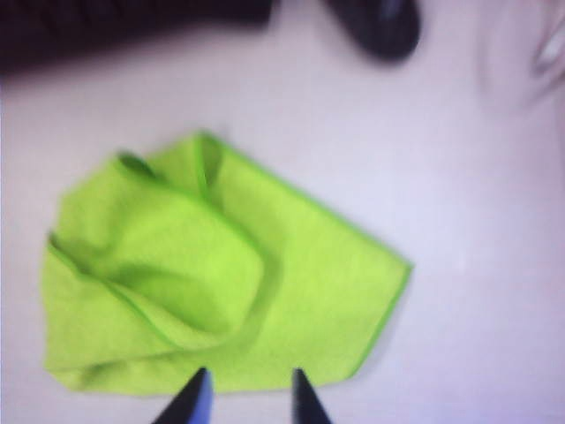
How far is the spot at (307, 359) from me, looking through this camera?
25.9 centimeters.

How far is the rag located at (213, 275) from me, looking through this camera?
26.0 centimeters.

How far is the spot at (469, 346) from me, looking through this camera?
27.2 centimeters.

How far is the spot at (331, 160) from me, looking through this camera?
30.0 centimeters.

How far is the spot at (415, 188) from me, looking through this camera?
29.6 centimeters.

